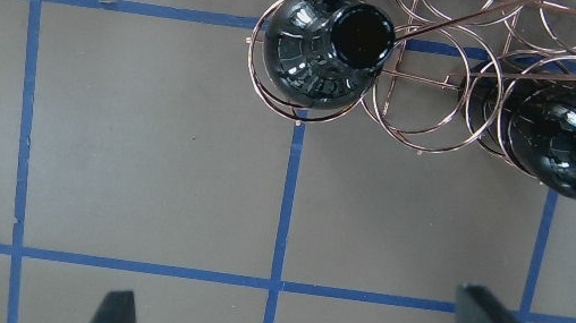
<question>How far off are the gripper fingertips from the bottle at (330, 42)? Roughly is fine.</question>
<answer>10 centimeters</answer>
